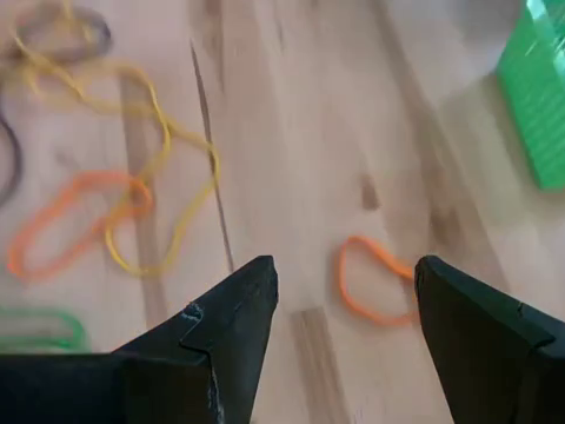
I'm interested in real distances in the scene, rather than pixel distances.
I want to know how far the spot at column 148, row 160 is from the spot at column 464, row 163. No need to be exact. Around 181 millimetres
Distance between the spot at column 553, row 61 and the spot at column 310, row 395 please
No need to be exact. Around 202 millimetres
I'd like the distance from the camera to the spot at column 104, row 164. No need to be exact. Around 215 millimetres
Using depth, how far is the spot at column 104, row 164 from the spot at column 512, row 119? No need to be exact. Around 242 millimetres
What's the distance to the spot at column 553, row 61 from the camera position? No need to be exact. Around 175 millimetres
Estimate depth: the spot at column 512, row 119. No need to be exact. Around 227 millimetres
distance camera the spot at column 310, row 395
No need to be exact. Around 186 millimetres
